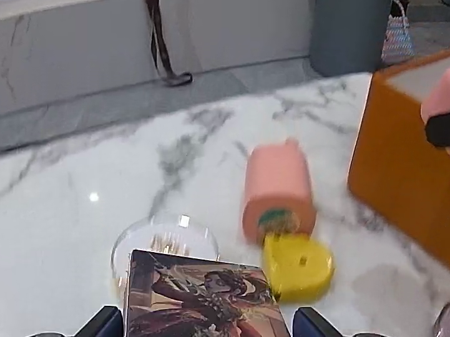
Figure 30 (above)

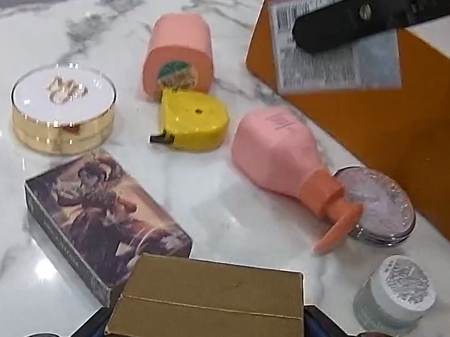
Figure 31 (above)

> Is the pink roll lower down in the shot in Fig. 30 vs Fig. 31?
yes
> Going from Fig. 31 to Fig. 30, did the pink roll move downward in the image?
yes
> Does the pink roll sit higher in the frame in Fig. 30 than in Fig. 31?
no
